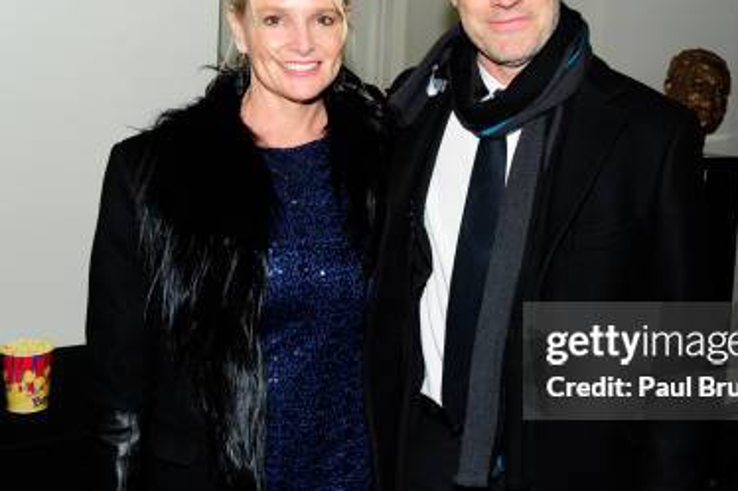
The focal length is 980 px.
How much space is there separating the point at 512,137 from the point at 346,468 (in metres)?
0.66

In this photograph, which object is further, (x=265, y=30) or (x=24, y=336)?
(x=24, y=336)

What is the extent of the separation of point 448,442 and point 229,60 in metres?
0.80

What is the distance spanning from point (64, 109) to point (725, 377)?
9.79 ft

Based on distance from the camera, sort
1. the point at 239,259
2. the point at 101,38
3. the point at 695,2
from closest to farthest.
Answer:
the point at 239,259, the point at 101,38, the point at 695,2

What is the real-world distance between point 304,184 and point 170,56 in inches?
56.1

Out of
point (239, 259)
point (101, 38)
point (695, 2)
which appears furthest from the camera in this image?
point (695, 2)

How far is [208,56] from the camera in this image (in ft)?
9.95

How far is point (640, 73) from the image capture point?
4352mm

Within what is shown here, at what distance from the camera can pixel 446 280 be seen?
5.77 ft

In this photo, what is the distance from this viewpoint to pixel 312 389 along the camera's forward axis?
165 centimetres

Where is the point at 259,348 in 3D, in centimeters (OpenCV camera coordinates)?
(-18, 17, 160)

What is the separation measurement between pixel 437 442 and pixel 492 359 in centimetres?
22

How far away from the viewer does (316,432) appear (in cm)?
168

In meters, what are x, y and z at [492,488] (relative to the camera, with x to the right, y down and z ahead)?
(0.22, 0.43, 1.74)

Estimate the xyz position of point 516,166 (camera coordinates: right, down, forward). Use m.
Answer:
(0.26, -0.14, 1.70)

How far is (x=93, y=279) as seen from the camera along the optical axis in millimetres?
1600

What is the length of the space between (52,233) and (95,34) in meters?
0.58

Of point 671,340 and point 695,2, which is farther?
point 695,2

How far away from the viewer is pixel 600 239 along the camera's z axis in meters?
1.63

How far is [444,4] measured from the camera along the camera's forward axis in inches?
195

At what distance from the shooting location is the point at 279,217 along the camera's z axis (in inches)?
64.6

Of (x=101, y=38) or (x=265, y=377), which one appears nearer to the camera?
(x=265, y=377)
